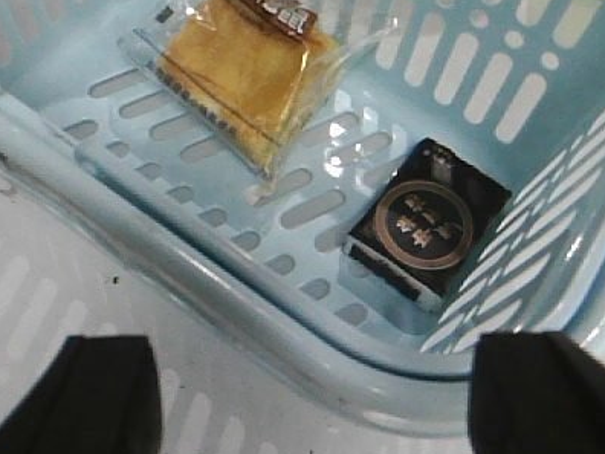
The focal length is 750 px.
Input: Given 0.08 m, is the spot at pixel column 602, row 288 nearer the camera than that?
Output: No.
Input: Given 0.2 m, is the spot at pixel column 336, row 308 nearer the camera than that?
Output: No.
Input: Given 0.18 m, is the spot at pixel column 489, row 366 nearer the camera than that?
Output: Yes.
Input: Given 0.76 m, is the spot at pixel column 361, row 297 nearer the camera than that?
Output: Yes.
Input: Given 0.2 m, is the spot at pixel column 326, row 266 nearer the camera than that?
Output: No.
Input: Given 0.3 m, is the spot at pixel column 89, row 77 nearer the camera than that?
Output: No.
